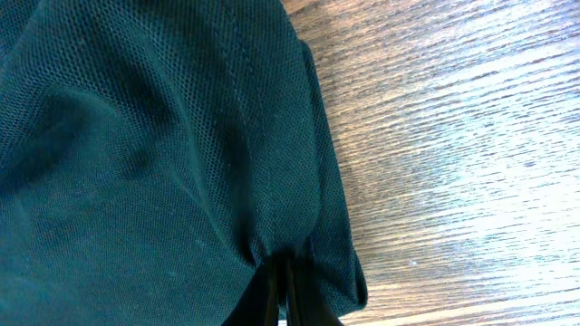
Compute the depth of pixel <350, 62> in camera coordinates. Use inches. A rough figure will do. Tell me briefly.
Close to 3 inches.
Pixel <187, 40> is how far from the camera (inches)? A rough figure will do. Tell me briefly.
Estimated at 3 inches.
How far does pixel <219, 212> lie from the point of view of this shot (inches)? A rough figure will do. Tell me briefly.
Roughly 4 inches from the viewpoint.
